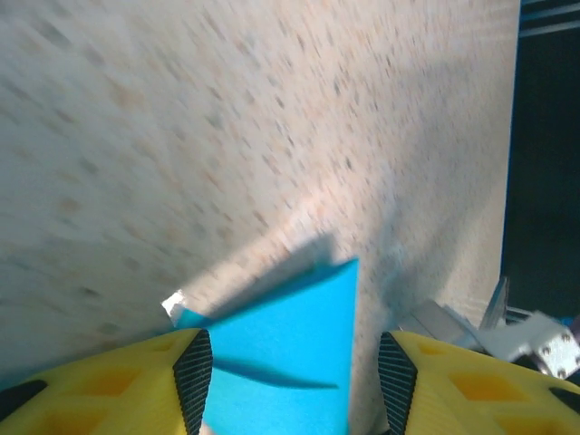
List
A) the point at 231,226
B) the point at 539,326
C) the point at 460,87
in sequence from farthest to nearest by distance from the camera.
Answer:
the point at 460,87, the point at 539,326, the point at 231,226

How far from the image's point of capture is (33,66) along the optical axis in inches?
2.53

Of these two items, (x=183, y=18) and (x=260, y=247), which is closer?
(x=183, y=18)

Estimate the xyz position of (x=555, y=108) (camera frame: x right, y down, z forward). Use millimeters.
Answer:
(346, -142, 456)

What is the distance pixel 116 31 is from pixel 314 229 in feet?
0.301

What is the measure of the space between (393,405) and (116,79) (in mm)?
96

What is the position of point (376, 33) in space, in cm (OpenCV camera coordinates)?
(3.9, -8.3, 15.8)

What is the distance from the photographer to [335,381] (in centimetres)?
16.0

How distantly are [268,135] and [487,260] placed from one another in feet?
1.347

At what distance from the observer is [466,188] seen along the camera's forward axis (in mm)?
313

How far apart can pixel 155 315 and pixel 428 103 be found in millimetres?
199

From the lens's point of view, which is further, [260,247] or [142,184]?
[260,247]

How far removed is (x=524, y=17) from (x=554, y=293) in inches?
15.84

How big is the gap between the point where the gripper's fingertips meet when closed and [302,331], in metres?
0.043

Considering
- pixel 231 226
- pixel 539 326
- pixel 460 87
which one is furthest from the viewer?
pixel 460 87

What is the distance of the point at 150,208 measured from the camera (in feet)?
0.281

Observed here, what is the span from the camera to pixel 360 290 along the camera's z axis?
17.8 centimetres

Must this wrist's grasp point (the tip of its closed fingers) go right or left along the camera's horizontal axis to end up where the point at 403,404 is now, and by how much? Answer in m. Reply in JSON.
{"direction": "right", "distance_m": 0.023}

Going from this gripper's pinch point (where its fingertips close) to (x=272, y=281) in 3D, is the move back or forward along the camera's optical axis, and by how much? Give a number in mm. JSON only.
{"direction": "forward", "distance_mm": 31}

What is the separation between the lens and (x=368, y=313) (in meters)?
0.189

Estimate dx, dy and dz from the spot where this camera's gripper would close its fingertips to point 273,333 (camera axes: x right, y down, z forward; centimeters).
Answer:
(-0.7, 0.6, 3.0)

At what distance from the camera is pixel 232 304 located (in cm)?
11.1

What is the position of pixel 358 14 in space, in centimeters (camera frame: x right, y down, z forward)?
(2.8, -8.4, 14.5)

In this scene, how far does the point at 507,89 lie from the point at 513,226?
0.768ft

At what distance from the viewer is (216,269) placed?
0.104 metres

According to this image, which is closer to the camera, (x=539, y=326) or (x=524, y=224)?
(x=539, y=326)

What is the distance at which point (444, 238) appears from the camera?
0.281 m
